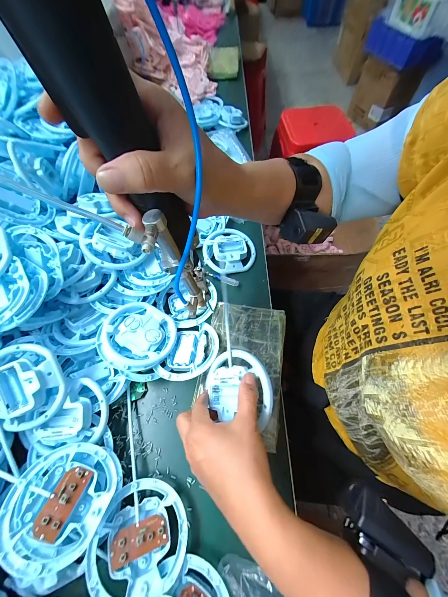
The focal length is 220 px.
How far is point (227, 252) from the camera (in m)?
0.43
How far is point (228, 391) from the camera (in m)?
0.27
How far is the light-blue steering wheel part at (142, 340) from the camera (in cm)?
33.9
